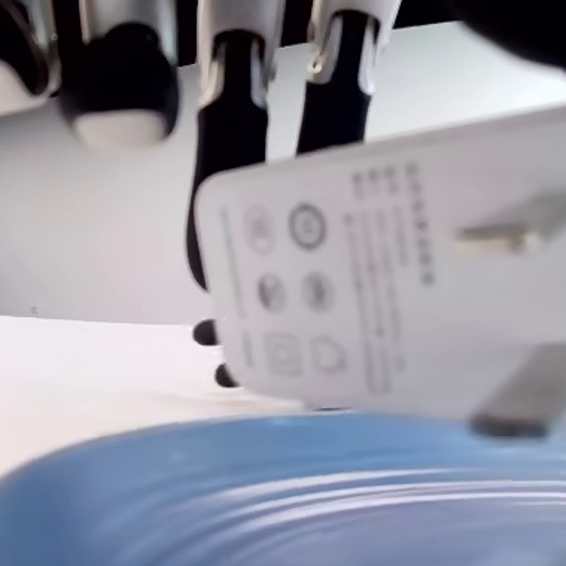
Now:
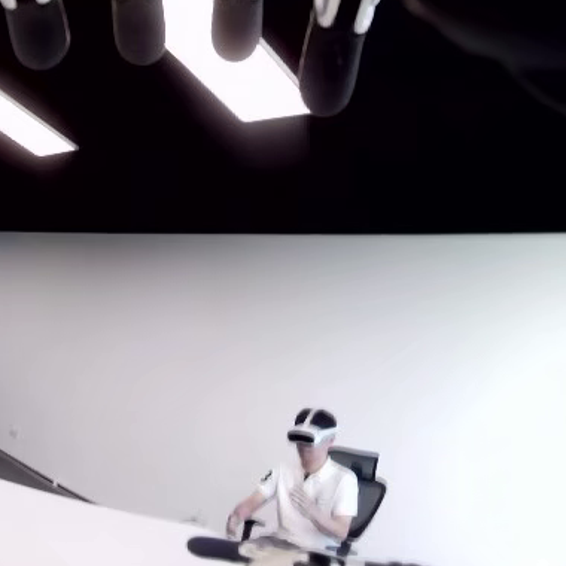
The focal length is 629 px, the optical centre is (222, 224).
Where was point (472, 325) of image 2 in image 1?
[461, 116]
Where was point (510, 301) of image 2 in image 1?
[494, 89]
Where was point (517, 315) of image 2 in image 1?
[504, 102]
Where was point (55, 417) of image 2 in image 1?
[70, 284]
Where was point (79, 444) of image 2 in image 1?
[99, 305]
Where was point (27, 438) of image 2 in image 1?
[47, 313]
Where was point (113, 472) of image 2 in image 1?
[138, 326]
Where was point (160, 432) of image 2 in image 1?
[174, 275]
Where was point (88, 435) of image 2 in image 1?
[106, 294]
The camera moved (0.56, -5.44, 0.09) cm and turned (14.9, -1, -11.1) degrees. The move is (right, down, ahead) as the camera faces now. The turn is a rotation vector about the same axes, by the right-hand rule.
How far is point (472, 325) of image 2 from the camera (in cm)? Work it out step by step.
In image 1: (461, 116)
Lens distortion: too large to triangulate
Depth by eye ≈ 399.0 cm
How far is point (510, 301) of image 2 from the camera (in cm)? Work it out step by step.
In image 1: (494, 89)
Lens distortion: too large to triangulate
Depth by eye ≈ 394.6 cm
